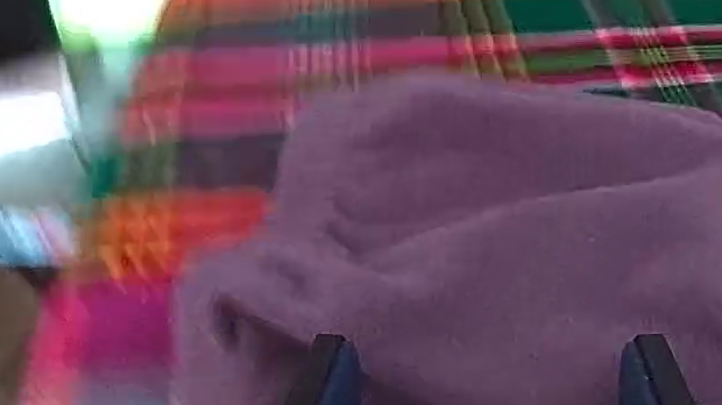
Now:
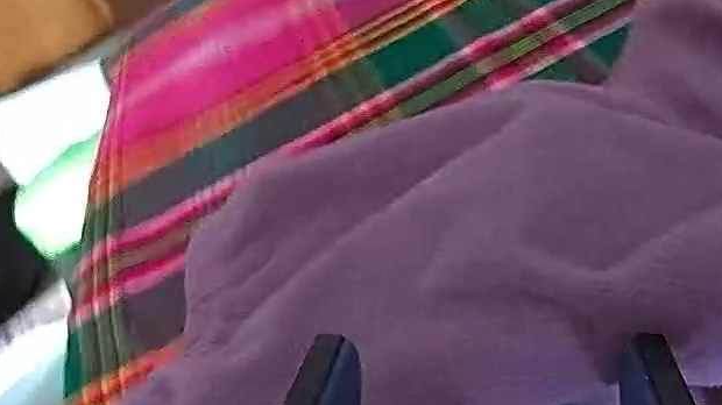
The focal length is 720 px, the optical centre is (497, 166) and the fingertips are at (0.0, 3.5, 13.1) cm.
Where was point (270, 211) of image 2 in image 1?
[419, 125]
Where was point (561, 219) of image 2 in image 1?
out of view
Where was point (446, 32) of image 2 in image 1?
[584, 6]
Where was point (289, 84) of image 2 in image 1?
out of view
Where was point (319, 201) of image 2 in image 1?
[473, 139]
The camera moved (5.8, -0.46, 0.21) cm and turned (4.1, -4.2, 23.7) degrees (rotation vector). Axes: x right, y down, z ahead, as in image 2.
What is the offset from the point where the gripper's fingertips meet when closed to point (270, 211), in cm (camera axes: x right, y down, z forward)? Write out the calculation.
In image 1: (419, 125)
Lens distortion: small
Without the rotation = (419, 125) rotated by (-4.1, 4.2, -23.7) degrees = (471, 199)
Shift in x = 471 - 270 = 201 px
Pixels from centre = 471 - 497 = -26 px
Depth = (focal length * move right - pixels from centre * move ahead) / shift = (720 * 5.8 - (-26) * 0.21) / 201 = (4176 - (-5.46)) / 201 = 4181.46 / 201 = 20.8 cm
Right of the camera ~ -6.8 cm
Down from the camera ~ 1.3 cm
From the fingertips = (right, down, depth) - fingertips = (-6.8, 1.3, 20.8) - (0.0, 3.5, 13.1) = (-6.8, -2.2, 7.7) cm
Between the fingers? no
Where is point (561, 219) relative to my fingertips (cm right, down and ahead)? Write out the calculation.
In image 1: out of view, so can't triangulate
Depth by eye ~ 14.5 cm
Right of the camera = (x - centre x) * depth / focal length = (561 - 497) * 14.5 / 720 = 1.3 cm
Down from the camera = (y - centre y) * depth / focal length = (219 - 166) * 14.5 / 720 = 1.1 cm
From the fingertips = (right, down, depth) - fingertips = (1.3, 1.1, 14.5) - (0.0, 3.5, 13.1) = (1.3, -2.4, 1.4) cm
Between the fingers? no
